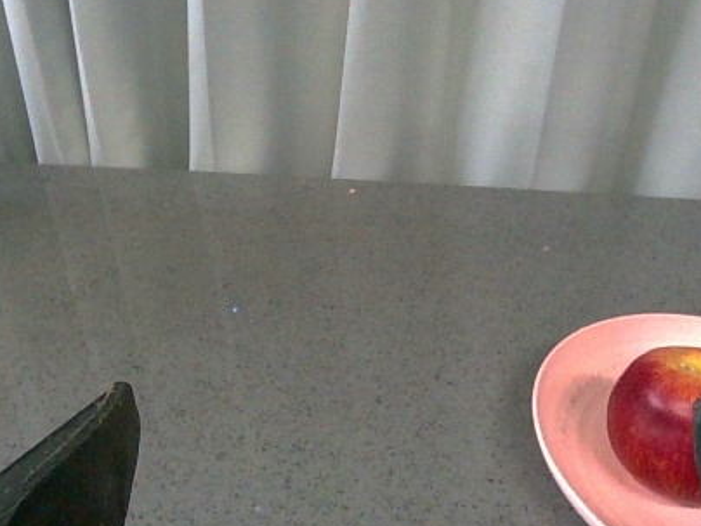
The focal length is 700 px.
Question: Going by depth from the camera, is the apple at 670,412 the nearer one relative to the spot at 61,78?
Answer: Yes.

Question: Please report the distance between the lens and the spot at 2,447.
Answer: Around 40.9 centimetres.

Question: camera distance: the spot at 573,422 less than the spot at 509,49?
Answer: Yes.

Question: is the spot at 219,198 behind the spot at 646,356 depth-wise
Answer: Yes.

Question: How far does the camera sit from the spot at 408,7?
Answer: Around 63.3 centimetres.

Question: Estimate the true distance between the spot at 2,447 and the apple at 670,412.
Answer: Around 37.7 centimetres.

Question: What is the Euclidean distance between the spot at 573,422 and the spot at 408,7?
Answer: Around 40.1 centimetres.

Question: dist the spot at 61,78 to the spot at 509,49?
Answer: Around 44.8 centimetres.

